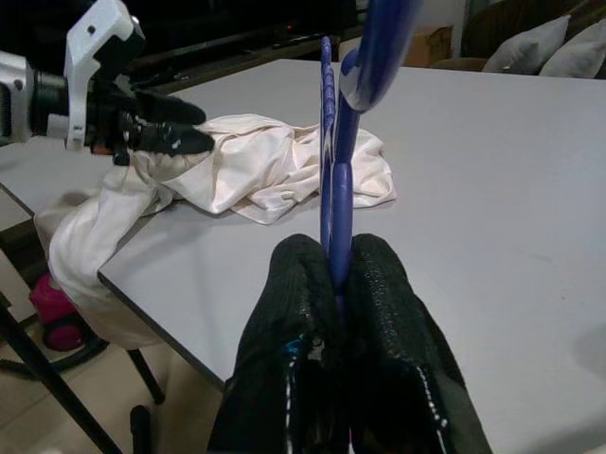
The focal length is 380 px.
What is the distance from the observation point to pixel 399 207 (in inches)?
13.69

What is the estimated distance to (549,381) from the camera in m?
0.195

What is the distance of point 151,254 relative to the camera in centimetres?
34.1

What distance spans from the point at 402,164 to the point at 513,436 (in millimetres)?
294

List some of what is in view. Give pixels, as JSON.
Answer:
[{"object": "thin blue plastic hanger", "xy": [333, 190]}]

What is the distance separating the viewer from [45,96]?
280mm

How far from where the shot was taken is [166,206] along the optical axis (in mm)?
398

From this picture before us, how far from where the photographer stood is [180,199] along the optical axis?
40.8 cm

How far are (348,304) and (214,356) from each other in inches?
7.46

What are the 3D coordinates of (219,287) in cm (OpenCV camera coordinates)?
(-6.0, 4.6, 29.3)

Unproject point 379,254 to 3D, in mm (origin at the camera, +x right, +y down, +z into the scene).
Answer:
(17, 6, 79)

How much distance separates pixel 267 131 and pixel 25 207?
0.295m

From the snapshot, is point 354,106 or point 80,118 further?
point 80,118

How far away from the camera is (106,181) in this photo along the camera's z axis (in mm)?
379

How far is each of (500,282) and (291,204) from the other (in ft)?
0.614

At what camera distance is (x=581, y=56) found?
3.761 feet

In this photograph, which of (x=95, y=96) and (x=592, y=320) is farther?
(x=95, y=96)

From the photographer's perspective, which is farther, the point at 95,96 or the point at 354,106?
the point at 95,96
